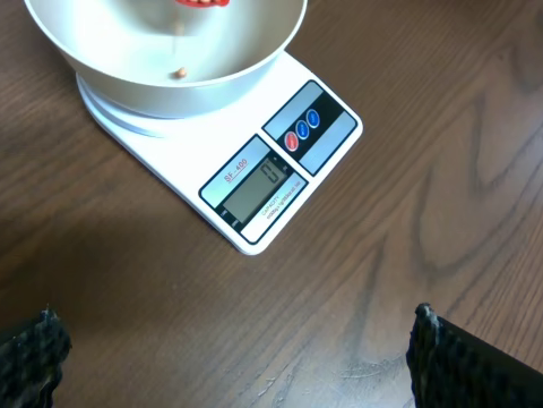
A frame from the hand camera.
Depth-wise, the spot at <75, 85> or the spot at <358, 49>: which comes first?

spot at <75, 85>

Depth to the spot at <433, 329>, please. (in cm)

9.3

Estimate depth: the spot at <2, 40>. (in cm)

28.6

Please report the distance between the lens and the spot at <488, 246>. (in cm)

31.6

Estimate the distance from the camera to the spot at <439, 153>. (in cm)

33.8

Depth estimate for the spot at <425, 198>, please. (in cm)

31.8

How far are the spot at <425, 198> and the spot at <488, 246> from each other (cm)?

6.3

Find the distance between the spot at <75, 85> and the spot at <433, 329>. (in cm)

30.5

